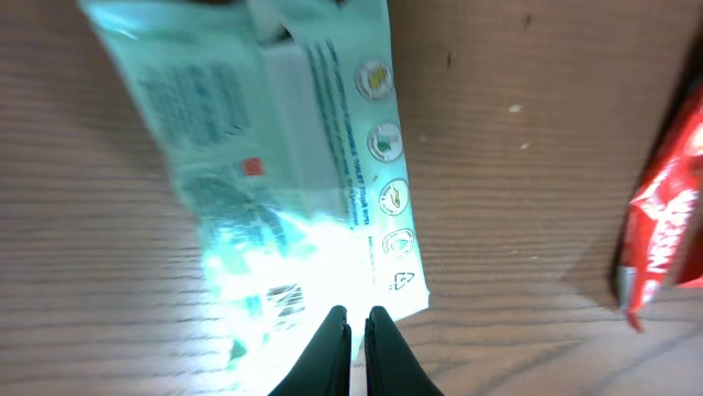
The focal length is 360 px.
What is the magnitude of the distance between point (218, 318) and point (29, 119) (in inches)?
3.60

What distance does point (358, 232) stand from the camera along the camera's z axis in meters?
0.125

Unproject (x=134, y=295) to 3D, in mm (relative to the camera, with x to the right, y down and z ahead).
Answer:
(-81, 36, 130)

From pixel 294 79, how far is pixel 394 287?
0.085 meters

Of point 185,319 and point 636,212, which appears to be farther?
point 636,212

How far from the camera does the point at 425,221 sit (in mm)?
156

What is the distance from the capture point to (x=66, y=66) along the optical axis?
10.7 cm

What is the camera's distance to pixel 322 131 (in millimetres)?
109

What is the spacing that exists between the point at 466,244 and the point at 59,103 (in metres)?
0.161

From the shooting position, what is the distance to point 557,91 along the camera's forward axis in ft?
0.514

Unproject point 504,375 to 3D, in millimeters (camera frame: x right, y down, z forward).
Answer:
(83, 98, 196)

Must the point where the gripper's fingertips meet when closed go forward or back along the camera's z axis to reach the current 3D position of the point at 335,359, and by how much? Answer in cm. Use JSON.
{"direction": "back", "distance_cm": 2.5}

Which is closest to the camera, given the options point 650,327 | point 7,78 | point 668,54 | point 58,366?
point 7,78

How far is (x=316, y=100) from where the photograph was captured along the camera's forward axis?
0.106 metres

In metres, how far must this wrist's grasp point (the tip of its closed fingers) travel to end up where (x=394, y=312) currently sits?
0.054

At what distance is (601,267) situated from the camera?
0.638ft

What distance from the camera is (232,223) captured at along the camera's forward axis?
0.379ft

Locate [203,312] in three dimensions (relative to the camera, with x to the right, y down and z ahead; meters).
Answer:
(-0.059, 0.045, 0.139)

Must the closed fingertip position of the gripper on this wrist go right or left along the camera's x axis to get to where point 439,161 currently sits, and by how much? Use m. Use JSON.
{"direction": "right", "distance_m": 0.037}

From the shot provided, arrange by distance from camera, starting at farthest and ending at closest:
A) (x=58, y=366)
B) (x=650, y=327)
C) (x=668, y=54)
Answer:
(x=650, y=327) > (x=668, y=54) > (x=58, y=366)

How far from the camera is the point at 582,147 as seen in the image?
169mm

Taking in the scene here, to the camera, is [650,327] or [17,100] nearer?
[17,100]

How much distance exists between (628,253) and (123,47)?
0.239m

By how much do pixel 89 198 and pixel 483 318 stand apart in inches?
6.98

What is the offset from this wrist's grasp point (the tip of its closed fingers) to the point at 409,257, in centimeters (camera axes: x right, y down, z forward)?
(2.2, -1.1, 4.1)

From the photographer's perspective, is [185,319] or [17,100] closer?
[17,100]
